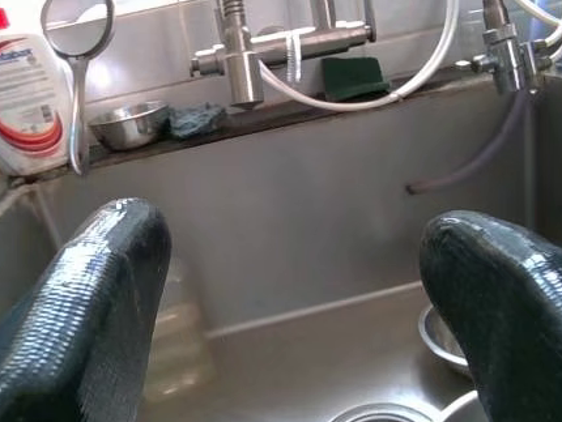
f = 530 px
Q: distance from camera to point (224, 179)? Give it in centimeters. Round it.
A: 53cm from the camera.
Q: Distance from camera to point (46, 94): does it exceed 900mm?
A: No.
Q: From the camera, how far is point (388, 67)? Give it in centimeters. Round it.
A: Depth: 58cm.
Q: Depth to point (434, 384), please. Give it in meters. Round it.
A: I'd say 0.48m.
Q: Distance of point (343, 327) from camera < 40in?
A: Yes.
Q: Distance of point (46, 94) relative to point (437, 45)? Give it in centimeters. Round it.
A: It comes to 41cm.
